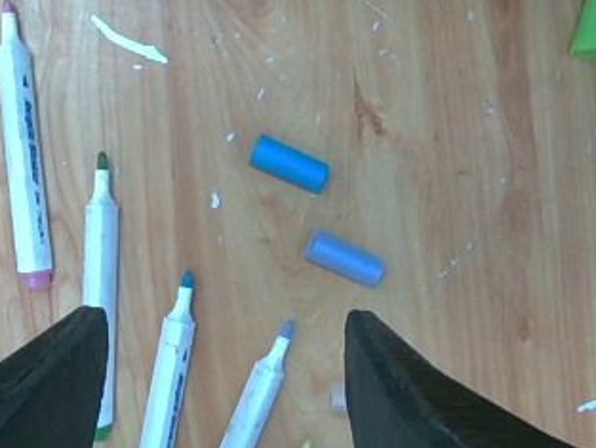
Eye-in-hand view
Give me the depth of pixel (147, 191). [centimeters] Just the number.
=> 29.3
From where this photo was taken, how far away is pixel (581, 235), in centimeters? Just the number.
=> 32.0
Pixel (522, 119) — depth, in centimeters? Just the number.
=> 31.5
